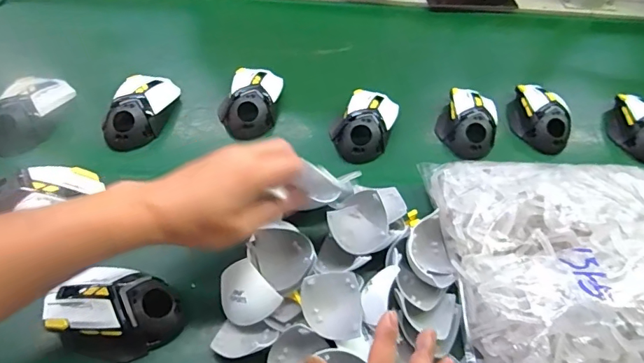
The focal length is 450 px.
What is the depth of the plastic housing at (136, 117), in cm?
55.5
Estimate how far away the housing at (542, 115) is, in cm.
61.2
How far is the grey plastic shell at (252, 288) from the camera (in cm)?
40.3
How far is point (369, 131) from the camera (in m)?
0.552
